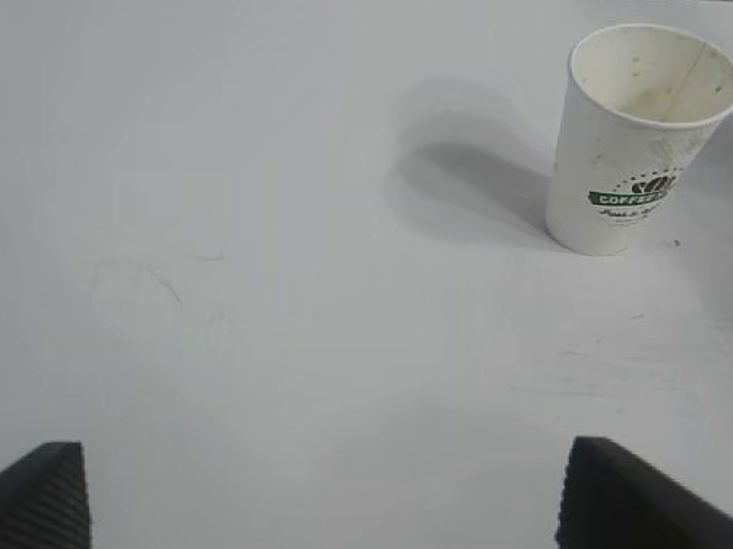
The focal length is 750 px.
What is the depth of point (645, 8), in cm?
63.4
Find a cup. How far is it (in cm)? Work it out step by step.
Pixel: (637, 136)
Opposite edges: (566, 88), (680, 178)
Size in the image = sqrt((680 - 566)**2 + (178 - 88)**2) = 145 px
Actual size ~ 7.9 cm
Distance from the camera = focal length * actual size / size in the image = 750 * 7.9 / 145 = 40.9 cm
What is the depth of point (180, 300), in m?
0.454
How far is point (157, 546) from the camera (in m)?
0.367
